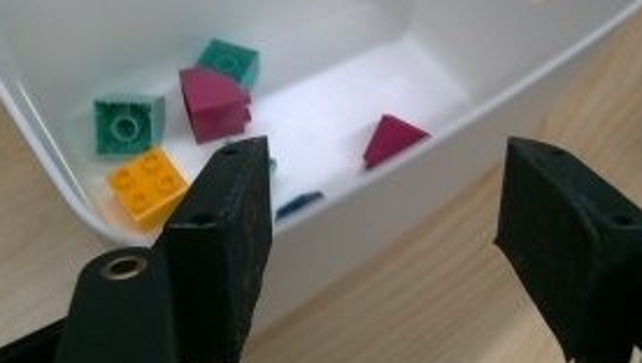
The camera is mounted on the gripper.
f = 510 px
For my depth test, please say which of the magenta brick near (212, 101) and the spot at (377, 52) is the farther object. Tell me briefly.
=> The spot at (377, 52) lies farther out.
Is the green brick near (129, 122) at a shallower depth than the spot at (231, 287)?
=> nope
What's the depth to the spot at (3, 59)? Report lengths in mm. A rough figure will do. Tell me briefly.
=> The depth is 188 millimeters.
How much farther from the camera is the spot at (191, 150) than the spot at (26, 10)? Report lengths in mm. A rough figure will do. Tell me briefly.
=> About 72 millimeters.
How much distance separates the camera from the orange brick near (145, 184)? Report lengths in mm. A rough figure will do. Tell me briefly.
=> Its depth is about 261 millimeters.
